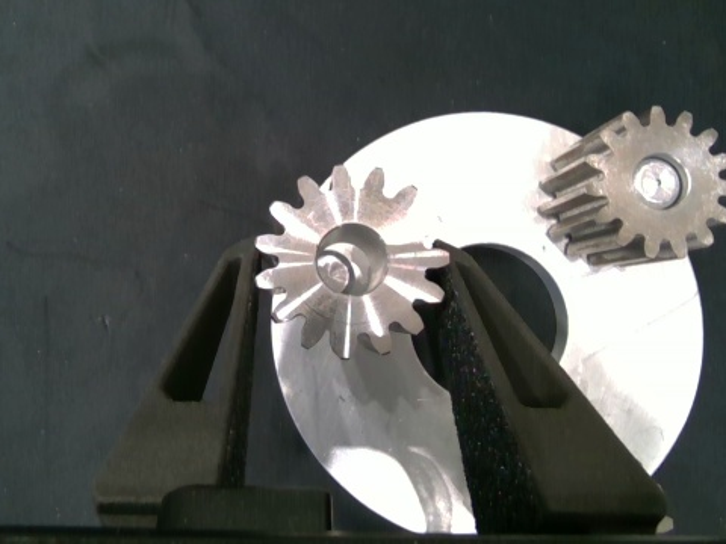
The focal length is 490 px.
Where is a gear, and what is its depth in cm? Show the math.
Location: (637, 186)
Opposite edges: (626, 112), (646, 261)
Span in pixels = sqrt((646 - 626)^2 + (261 - 112)^2) = 150 px
Real span ≈ 4.2 cm
Depth = focal length * real span / span in pixels = 490 * 4.2 / 150 = 13.7 cm
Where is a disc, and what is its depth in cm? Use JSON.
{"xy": [368, 402], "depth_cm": 15.6}
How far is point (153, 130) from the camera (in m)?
0.17
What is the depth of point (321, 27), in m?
0.17
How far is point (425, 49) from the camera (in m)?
0.17
